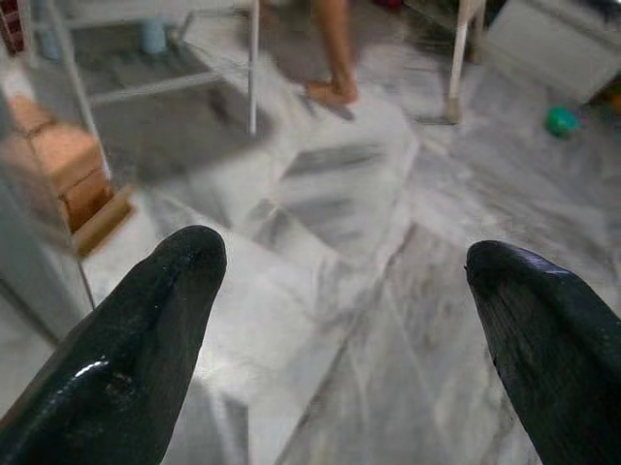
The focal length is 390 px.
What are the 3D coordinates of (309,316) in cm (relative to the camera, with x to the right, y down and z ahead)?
(-0.2, 18.9, 85.8)

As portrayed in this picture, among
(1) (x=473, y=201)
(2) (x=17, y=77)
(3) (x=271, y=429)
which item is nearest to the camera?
(3) (x=271, y=429)

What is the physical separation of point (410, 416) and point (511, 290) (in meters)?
0.832

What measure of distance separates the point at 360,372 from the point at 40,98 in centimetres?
99.9

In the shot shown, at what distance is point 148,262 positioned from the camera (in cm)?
8.1

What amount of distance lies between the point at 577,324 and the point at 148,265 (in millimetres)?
77

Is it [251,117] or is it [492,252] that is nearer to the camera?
[492,252]

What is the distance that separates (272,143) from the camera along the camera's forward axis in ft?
3.596

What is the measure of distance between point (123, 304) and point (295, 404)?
0.770 m

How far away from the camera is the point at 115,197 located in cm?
84.3

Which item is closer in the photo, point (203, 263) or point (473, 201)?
point (203, 263)

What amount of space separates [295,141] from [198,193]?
1.099ft

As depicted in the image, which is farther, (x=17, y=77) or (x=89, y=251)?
(x=17, y=77)

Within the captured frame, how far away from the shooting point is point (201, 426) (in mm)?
697

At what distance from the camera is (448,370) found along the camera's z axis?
0.882m

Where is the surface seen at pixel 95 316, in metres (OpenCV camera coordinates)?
(-0.032, 0.013, 0.059)

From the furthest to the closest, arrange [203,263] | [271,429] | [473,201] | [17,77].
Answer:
[473,201]
[17,77]
[271,429]
[203,263]

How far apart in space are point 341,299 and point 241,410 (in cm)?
31.5

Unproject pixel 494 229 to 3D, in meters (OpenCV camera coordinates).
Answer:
(0.550, -0.001, 1.171)

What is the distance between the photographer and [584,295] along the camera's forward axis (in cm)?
6.9

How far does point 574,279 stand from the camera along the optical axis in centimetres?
7.7

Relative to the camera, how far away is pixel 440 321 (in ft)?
3.091

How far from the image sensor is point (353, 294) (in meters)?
0.916
